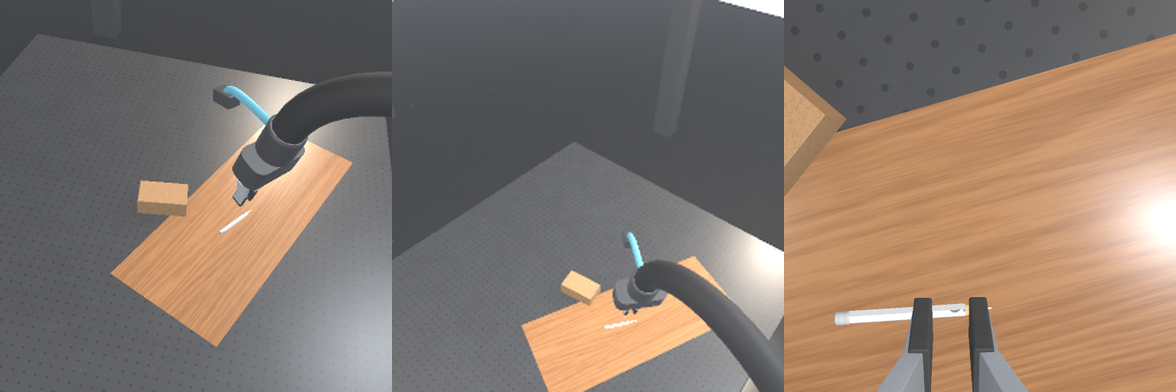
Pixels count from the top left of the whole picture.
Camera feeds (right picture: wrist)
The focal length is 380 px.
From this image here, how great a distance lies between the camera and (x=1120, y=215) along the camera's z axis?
20.9 centimetres

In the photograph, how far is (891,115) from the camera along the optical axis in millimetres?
195

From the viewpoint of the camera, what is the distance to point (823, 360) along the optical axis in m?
0.212

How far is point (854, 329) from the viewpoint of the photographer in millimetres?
210

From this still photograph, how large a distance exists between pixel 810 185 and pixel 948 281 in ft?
0.298

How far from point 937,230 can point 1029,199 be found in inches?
2.05

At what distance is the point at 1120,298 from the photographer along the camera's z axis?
8.48 inches

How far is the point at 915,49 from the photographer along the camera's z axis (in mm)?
191

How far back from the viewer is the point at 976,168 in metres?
0.201

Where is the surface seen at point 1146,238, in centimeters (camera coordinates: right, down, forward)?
(8.9, 2.3, 21.1)

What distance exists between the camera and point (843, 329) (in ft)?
0.687

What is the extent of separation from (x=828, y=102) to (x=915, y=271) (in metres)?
0.101

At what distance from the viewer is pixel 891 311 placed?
0.669ft

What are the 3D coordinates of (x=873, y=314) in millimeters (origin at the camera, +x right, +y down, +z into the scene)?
(-58, 64, 202)

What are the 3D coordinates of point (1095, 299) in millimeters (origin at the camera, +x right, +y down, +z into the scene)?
(63, 57, 215)

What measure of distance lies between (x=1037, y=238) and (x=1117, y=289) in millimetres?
53
